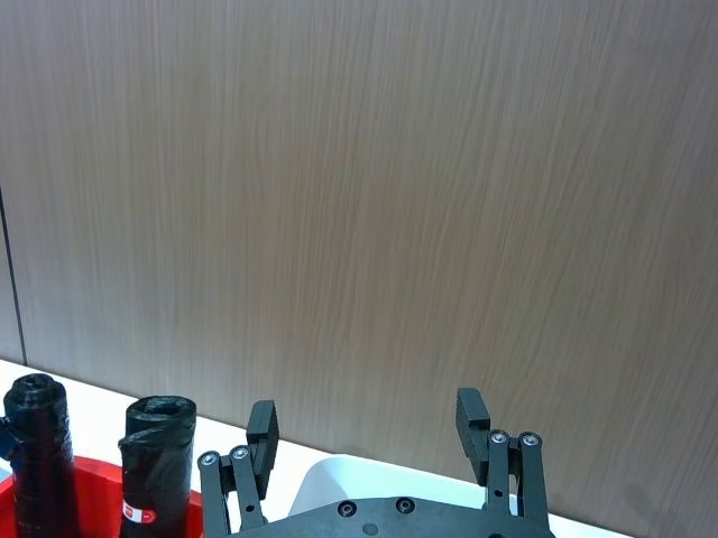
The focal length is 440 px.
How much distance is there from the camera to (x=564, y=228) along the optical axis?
1.258ft

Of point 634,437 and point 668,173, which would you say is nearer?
point 668,173

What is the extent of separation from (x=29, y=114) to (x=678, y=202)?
2.122 feet

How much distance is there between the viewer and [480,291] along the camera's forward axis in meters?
0.420

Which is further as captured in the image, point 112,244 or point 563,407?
point 112,244

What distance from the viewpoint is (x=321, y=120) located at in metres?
0.408

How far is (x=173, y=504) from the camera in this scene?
316 mm

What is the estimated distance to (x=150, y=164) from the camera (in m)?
0.467

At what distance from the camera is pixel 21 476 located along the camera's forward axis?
32.6cm

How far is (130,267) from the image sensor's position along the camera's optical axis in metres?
0.513

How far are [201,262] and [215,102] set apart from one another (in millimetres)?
170

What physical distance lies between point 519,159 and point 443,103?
0.081 metres

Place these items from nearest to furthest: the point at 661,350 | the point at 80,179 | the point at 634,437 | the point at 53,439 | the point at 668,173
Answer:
the point at 53,439 < the point at 668,173 < the point at 661,350 < the point at 634,437 < the point at 80,179

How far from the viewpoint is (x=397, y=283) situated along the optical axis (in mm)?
438

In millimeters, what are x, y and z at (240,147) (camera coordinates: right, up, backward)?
(-115, 121, -436)

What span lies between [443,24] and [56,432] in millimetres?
438

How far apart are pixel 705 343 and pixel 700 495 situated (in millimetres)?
162

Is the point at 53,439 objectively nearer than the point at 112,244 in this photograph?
Yes

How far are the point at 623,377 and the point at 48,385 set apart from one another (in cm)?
48.5

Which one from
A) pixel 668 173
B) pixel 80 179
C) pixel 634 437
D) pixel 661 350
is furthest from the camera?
pixel 80 179

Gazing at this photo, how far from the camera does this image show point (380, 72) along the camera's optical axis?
1.257 ft

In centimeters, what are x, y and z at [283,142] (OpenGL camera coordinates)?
(-7.1, 12.2, -42.4)

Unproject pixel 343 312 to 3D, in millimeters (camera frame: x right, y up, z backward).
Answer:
(-14, -44, -462)
